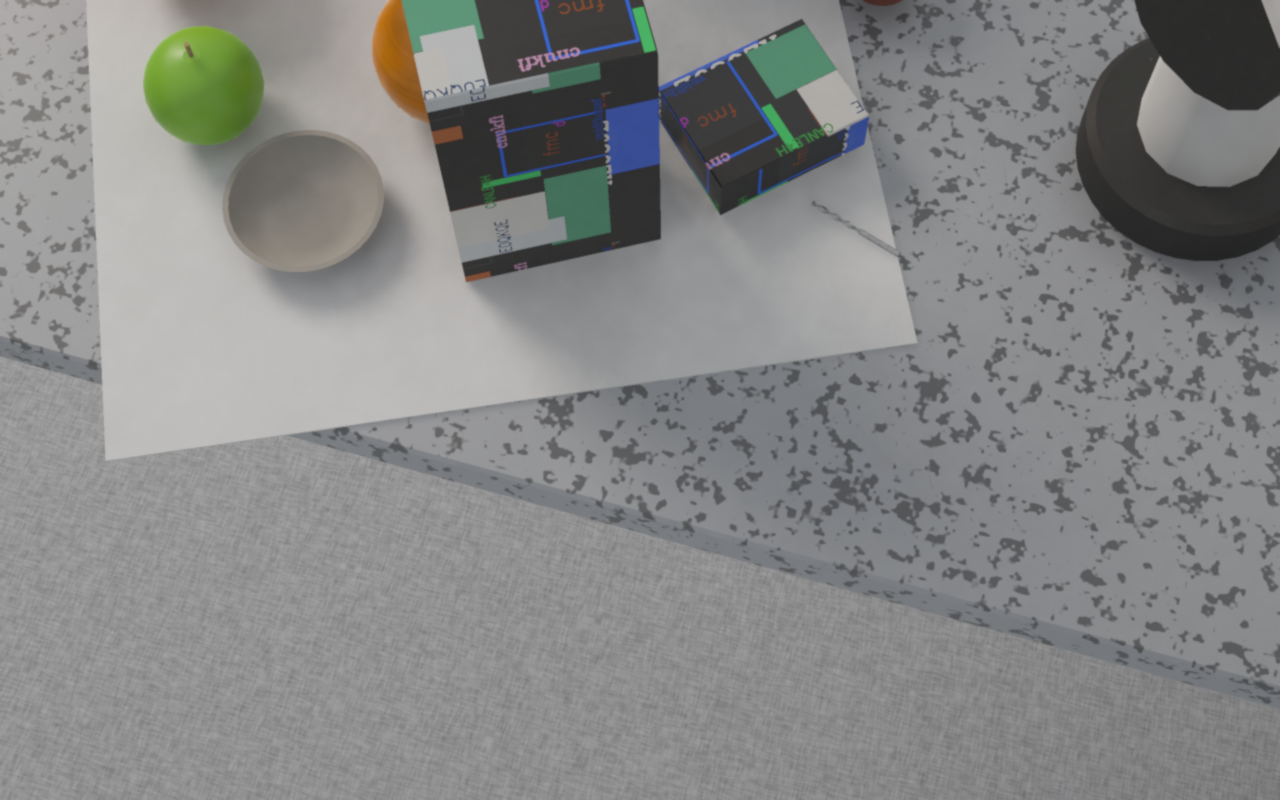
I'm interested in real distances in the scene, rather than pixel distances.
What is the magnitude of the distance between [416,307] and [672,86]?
17.2 centimetres

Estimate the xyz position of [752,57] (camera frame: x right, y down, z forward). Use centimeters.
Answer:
(5.8, -17.6, 97.1)

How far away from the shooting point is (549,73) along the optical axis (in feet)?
2.636

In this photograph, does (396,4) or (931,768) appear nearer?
(396,4)

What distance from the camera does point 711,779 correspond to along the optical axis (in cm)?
170.6

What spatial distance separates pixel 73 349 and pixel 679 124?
325 mm

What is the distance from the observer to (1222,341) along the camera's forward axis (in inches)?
36.93

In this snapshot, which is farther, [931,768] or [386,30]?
[931,768]

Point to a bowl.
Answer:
(303, 201)

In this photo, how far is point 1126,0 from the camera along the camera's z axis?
101.7 centimetres

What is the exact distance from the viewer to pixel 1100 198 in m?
0.954

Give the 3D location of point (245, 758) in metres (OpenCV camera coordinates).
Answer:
(-0.359, 0.326, 1.721)

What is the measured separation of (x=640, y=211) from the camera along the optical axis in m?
0.932

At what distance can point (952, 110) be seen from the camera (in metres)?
0.993

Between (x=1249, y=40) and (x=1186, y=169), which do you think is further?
(x=1186, y=169)

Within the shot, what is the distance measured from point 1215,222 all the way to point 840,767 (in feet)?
2.933

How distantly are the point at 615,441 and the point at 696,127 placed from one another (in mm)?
166

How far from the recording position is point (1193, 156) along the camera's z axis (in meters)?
0.914
